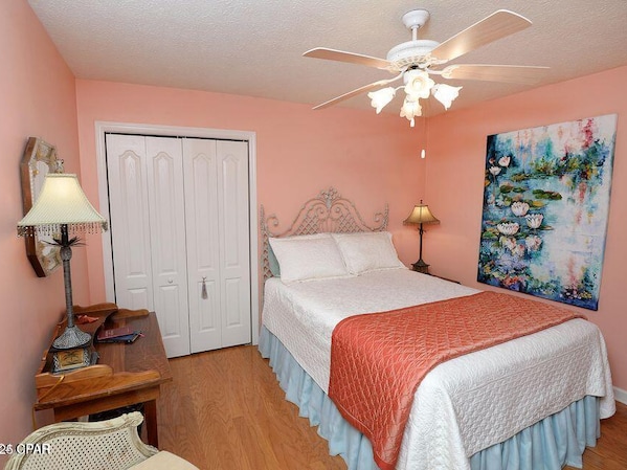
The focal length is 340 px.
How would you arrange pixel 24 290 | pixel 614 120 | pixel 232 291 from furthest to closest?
1. pixel 232 291
2. pixel 614 120
3. pixel 24 290

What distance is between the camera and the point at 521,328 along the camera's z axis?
1.87m

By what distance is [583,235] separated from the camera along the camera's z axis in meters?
2.65

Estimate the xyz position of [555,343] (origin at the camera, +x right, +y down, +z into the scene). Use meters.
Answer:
(1.25, 0.57, 1.80)

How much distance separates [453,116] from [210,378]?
3.50 m

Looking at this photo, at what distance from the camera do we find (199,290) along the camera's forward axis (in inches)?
124

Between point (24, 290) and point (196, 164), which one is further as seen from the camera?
point (196, 164)

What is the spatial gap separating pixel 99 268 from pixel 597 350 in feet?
11.4

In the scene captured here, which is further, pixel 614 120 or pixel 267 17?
pixel 614 120

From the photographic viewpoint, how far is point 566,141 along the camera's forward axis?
271cm

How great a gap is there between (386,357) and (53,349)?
1.47m

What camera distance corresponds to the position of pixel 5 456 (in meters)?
1.23

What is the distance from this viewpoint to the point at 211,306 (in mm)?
3209

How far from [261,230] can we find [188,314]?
1018 millimetres

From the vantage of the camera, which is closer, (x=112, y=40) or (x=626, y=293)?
(x=112, y=40)

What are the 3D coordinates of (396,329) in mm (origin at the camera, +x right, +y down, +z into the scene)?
(443, 507, 1846)

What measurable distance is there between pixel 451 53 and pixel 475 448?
168cm

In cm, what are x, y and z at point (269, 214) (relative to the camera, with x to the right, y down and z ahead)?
(-43, -20, 328)

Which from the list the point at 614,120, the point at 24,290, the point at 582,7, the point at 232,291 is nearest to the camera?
the point at 24,290

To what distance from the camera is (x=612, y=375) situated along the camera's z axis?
2593 millimetres

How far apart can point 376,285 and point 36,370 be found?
219cm

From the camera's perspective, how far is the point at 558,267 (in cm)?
282

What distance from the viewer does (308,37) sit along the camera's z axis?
1.95m
